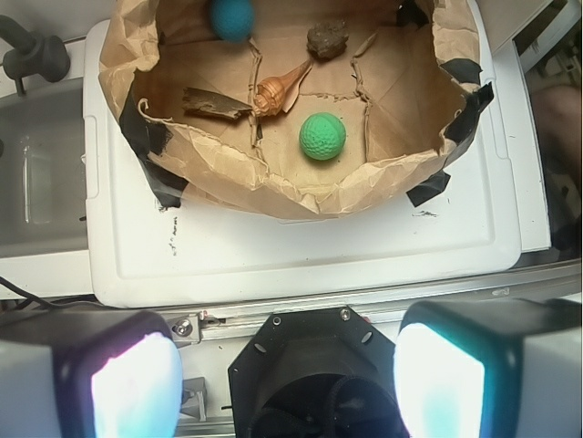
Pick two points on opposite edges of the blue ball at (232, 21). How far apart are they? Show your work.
Actual size ≈ 3.8 cm
Opposite edges: (210, 21), (253, 21)
Size in the image = 253 − 210 = 43 px
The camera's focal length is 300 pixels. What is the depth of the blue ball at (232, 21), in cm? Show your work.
Depth = focal length × actual size / size in the image = 300 × 3.8 / 43 = 26.5 cm
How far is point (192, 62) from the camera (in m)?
0.290
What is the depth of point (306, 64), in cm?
28.3
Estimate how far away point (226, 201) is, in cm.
18.8
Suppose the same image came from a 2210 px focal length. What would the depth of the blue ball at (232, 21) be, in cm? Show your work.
Depth = focal length × actual size / size in the image = 2210 × 3.8 / 43 = 195.3 cm
